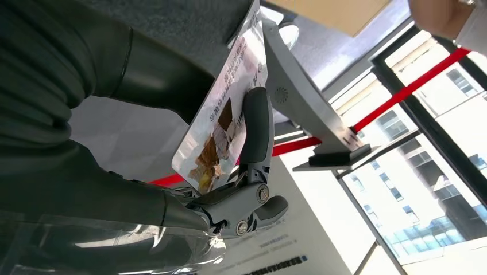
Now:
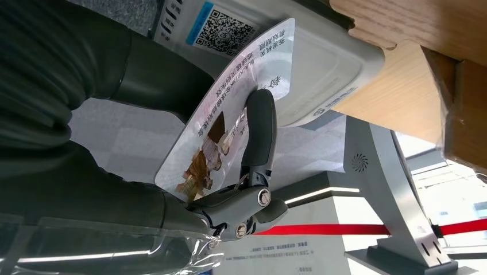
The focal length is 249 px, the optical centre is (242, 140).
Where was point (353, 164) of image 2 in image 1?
[276, 98]
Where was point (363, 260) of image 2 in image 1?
[308, 168]
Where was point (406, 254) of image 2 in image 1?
[335, 150]
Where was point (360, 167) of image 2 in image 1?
[283, 98]
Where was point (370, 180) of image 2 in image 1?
[294, 106]
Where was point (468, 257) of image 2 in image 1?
[382, 153]
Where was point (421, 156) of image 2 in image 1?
[330, 87]
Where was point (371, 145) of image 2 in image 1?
[285, 76]
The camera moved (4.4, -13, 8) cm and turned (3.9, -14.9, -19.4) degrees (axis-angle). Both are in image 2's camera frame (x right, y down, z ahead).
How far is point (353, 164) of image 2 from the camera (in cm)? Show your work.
In image 1: (276, 98)
Lens distortion: small
Without the rotation = (276, 98) rotated by (-3.9, 14.9, 19.4) degrees = (355, 138)
Disparity in y = 138 − 164 = -26 px
Pixels from centre = 138 − 140 = -2 px
Depth = (focal length × move down − pixels from centre × move ahead) / disparity = (249 × (-13) − (-2) × 8) / (-26) = (-3237 − (-16)) / (-26) = -3221 / (-26) = 123.9 cm
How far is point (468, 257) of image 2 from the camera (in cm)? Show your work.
In image 1: (382, 153)
Lens distortion: small
Without the rotation = (382, 153) rotated by (-3.9, 14.9, 19.4) degrees = (466, 243)
Disparity in y = 243 − 257 = -14 px
Pixels from centre = 243 − 140 = 103 px
Depth = (focal length × move down − pixels from centre × move ahead) / disparity = (249 × (-13) − 103 × 8) / (-14) = (-3237 − 824) / (-14) = -4061 / (-14) = 290.1 cm
